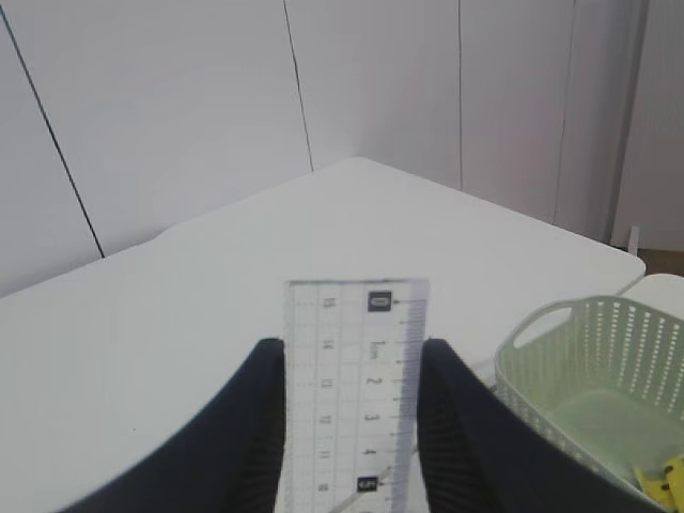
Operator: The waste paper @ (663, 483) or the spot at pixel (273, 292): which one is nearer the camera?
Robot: The waste paper @ (663, 483) sits closer.
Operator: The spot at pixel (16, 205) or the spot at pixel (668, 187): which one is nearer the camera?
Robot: The spot at pixel (16, 205) sits closer.
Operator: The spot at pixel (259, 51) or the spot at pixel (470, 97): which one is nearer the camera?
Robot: The spot at pixel (259, 51) sits closer.
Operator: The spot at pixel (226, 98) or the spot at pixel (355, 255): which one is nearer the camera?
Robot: The spot at pixel (355, 255) sits closer.
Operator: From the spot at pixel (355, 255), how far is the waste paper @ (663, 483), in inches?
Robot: Around 16.3 inches, point to point.
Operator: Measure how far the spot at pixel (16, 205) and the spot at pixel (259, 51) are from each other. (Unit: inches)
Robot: I'd say 16.1 inches.
